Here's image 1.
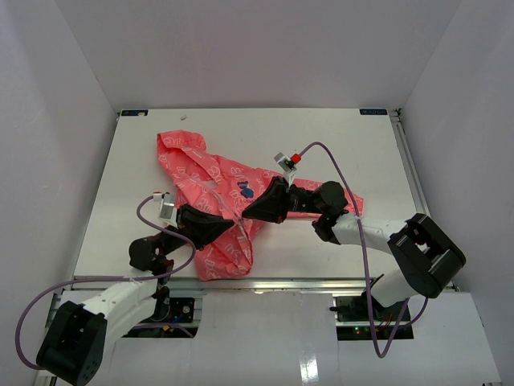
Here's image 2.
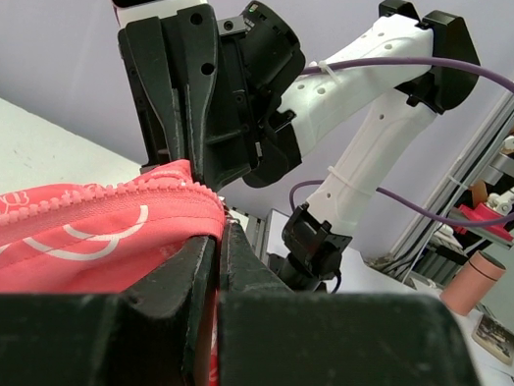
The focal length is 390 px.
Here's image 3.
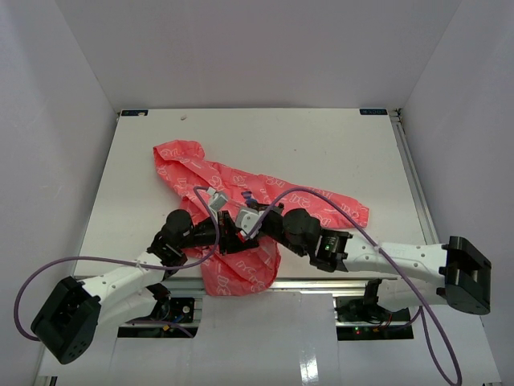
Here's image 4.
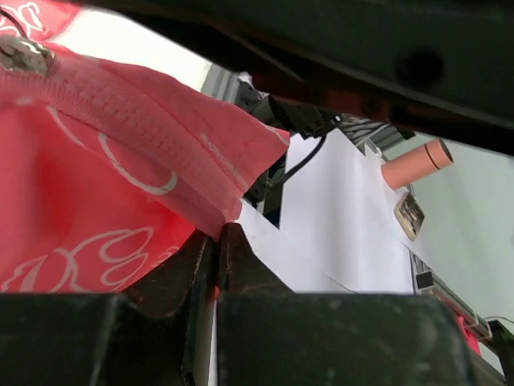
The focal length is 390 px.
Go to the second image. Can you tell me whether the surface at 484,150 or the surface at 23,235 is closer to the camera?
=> surface at 23,235
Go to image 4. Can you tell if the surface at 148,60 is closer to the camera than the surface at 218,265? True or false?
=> false
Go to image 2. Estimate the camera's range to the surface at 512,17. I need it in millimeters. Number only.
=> 710
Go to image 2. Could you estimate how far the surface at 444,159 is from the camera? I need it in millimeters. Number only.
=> 811
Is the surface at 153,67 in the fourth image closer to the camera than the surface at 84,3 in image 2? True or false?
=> true
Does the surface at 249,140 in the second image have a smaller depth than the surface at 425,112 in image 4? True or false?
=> false
